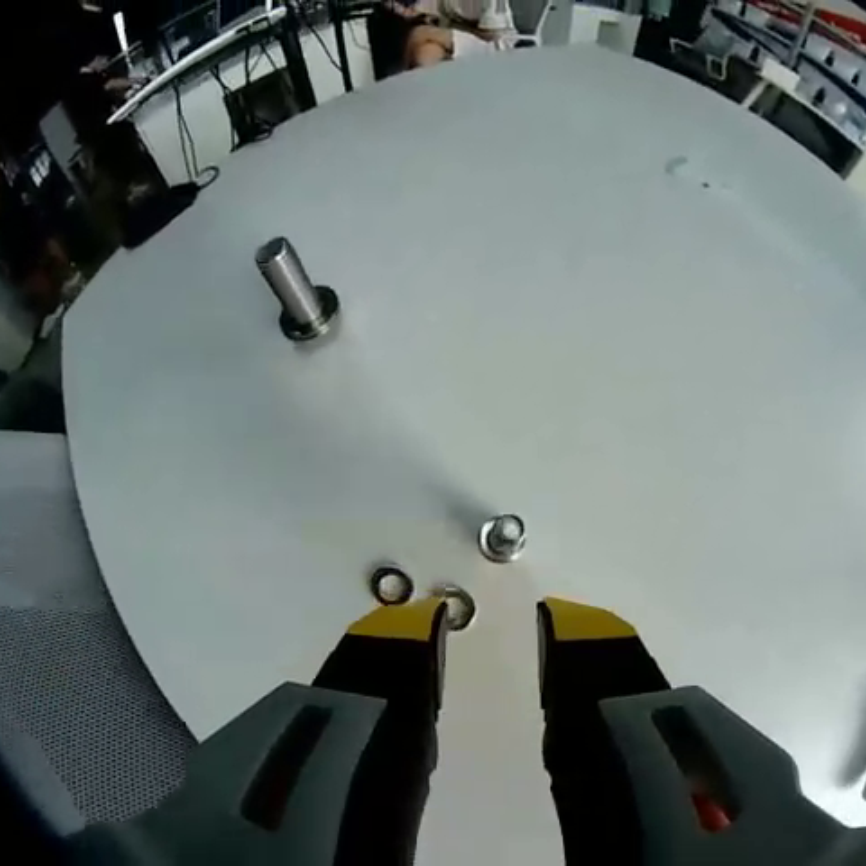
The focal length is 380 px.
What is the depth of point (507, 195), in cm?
23.5
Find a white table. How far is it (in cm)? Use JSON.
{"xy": [626, 325], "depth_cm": 19.5}
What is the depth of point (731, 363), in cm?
18.8
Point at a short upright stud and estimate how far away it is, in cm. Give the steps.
Position in the image: (502, 538)
Edges: (479, 538), (525, 538)
Size in the image = 525 − 479 = 46 px
True size ≈ 2.0 cm
Distance from the camera = focal length × true size / size in the image = 380 × 2.0 / 46 = 16.5 cm
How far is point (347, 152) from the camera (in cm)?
27.1
